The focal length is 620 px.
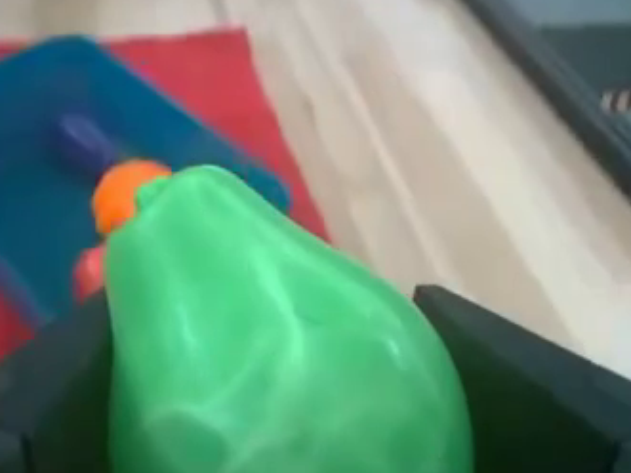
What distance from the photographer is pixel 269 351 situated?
7.9 centimetres

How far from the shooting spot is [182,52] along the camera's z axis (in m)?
0.474

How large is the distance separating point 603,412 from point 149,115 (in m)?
0.318

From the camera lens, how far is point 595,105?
1.684ft

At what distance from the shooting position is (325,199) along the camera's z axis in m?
0.402

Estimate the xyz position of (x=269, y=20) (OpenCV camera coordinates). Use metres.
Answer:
(-0.041, -0.188, 0.534)

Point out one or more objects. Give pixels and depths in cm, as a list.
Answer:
- green pear (264, 388): 7.8 cm

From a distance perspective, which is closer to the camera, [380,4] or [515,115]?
[515,115]

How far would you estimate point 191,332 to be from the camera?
84mm

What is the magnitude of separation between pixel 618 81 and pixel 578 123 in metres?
2.179

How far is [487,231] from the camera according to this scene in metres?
0.412

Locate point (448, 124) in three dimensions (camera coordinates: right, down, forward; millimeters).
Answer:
(97, -84, 483)

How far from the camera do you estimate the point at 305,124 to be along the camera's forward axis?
0.449 meters

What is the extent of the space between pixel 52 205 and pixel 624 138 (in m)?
0.408

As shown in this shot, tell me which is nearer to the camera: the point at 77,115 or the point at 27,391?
the point at 27,391

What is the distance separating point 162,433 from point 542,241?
37.3 cm

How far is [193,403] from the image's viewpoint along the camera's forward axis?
8.0cm
